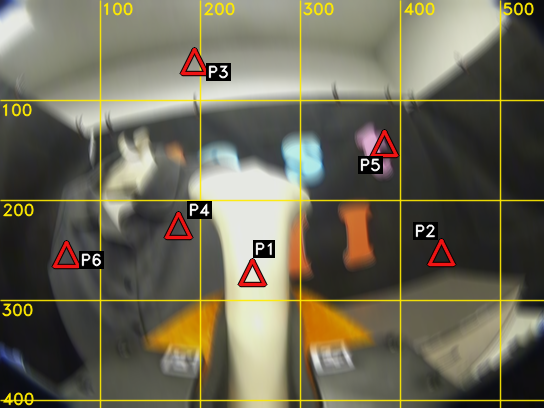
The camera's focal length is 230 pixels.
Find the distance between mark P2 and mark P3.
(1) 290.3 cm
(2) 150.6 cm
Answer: (1) 290.3 cm
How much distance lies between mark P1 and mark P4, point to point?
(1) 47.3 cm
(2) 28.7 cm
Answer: (2) 28.7 cm
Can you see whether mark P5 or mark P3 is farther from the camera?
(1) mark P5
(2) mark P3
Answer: (2) mark P3
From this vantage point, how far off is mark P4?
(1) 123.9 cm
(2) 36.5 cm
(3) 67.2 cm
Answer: (2) 36.5 cm
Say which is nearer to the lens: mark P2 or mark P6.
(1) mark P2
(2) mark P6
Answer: (2) mark P6
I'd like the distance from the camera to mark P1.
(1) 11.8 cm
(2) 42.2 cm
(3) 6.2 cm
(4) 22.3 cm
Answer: (1) 11.8 cm
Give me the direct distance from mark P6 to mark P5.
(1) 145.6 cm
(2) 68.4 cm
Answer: (1) 145.6 cm
